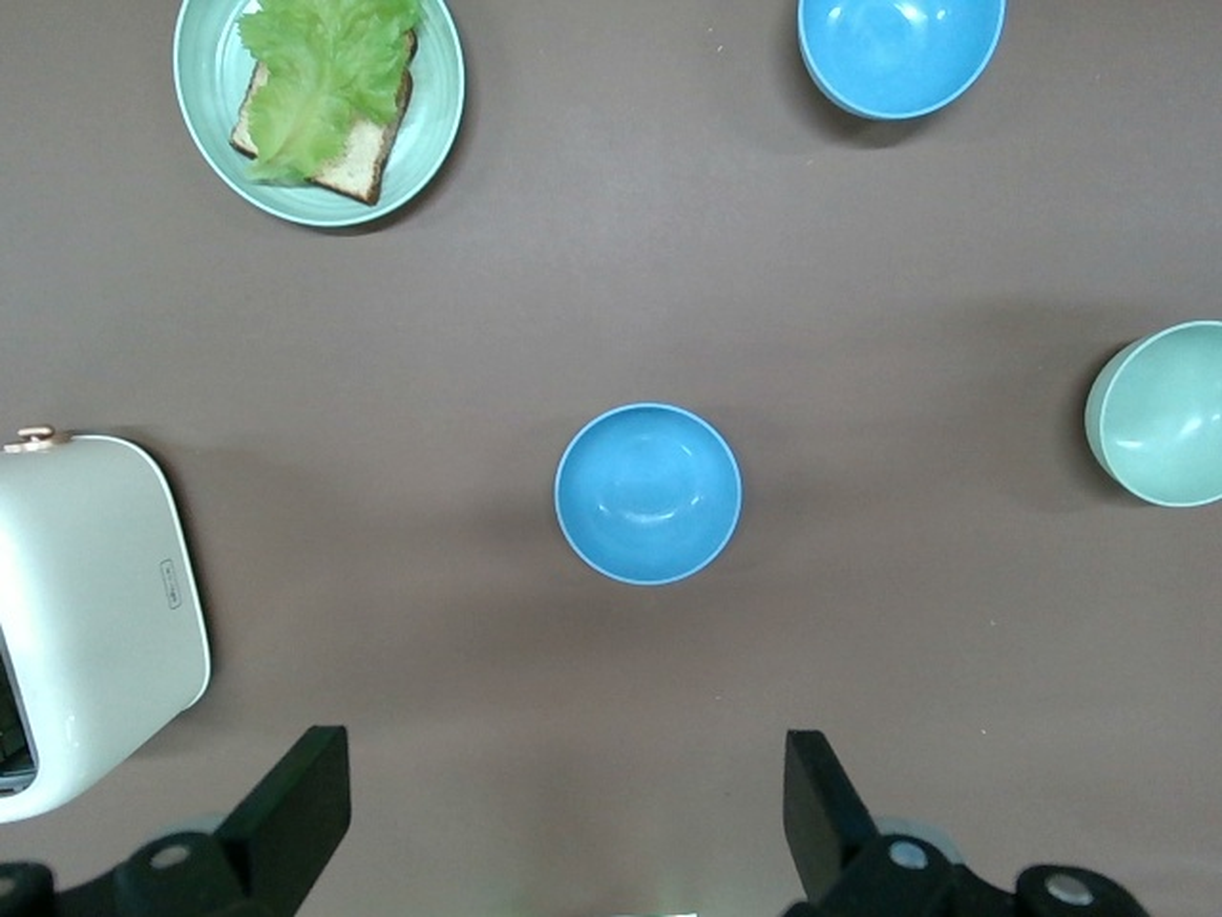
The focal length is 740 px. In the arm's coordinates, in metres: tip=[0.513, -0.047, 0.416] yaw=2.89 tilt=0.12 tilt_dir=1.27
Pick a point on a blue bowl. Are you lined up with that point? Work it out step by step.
Blue bowl: at (646, 476)
Where the gripper would land: (606, 437)
Error right in the picture ≈ 0.029 m
Error up in the picture ≈ -0.032 m
Picture right, in the arm's axes = (cos(yaw), sin(yaw)) = (cos(2.89), sin(2.89)) = (-0.969, 0.249)
Picture up, in the arm's axes = (-sin(yaw), cos(yaw)) = (-0.249, -0.969)
Move = error right × picture right + error up × picture up = 0.029 × (-0.969, 0.249) + (-0.032) × (-0.249, -0.969) = (-0.020, 0.038) m
Target = tip + move = (0.513, -0.047) + (-0.020, 0.038) = (0.493, -0.009) m
Length of the move = √((-0.020)² + 0.038²) = 0.043 m
Lined up (within 0.02 m)? 0.043 ≥ 0.02, so no
